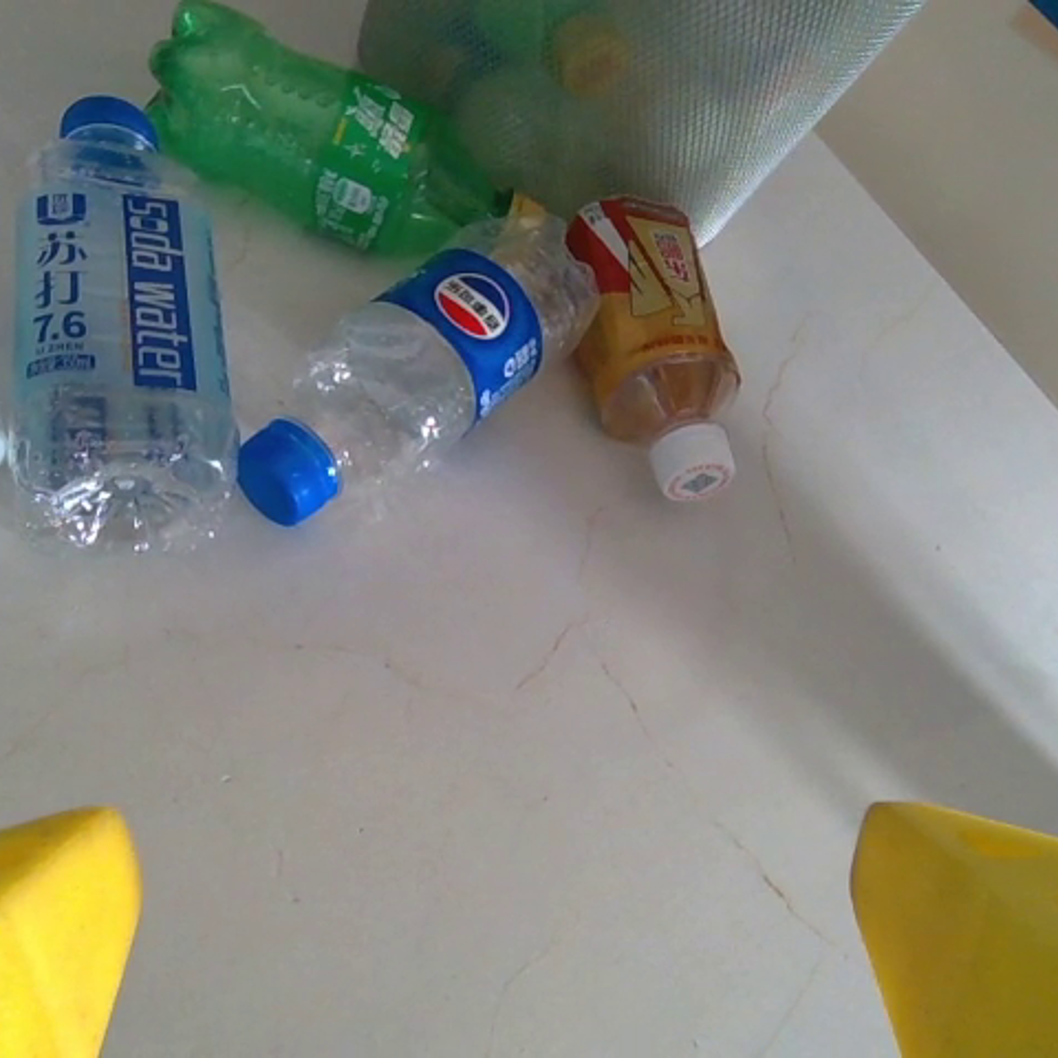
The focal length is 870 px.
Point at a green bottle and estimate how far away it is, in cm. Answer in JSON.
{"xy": [314, 137], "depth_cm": 32.0}
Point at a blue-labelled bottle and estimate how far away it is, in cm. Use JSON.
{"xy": [122, 452], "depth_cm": 21.7}
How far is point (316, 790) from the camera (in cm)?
24.3
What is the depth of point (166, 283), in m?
0.242
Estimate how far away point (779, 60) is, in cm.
34.2
